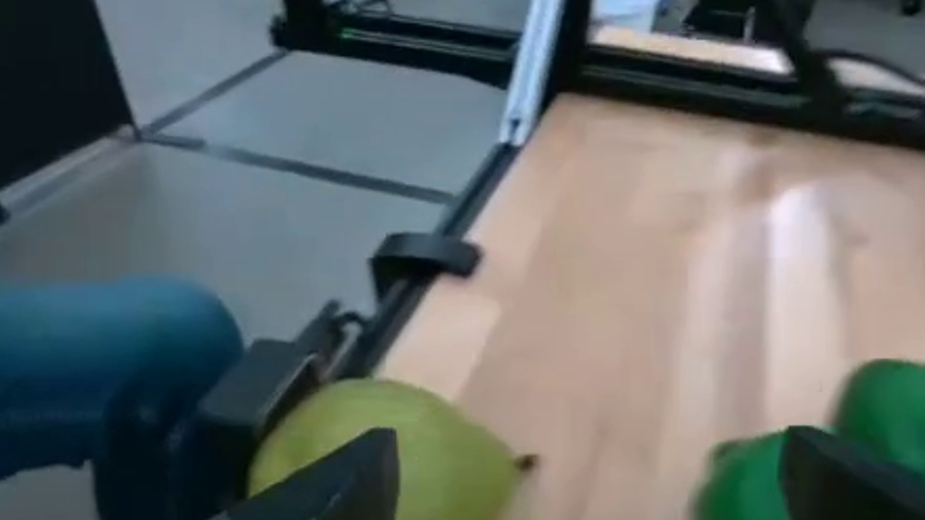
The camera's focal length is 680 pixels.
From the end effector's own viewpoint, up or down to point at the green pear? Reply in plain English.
The gripper should go down.
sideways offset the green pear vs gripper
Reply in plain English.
I'd say 0.031 metres left.
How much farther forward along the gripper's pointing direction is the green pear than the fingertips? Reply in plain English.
Roughly 0.098 metres.
